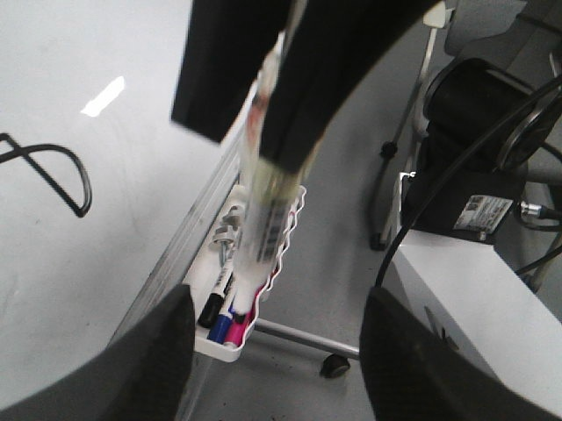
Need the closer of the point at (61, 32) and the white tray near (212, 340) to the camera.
point at (61, 32)
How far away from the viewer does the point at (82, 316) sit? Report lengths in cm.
22.9
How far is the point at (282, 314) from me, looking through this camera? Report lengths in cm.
120.4
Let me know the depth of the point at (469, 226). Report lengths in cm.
43.0
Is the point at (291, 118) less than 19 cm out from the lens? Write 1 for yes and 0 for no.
1
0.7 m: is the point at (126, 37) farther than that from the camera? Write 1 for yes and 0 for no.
0
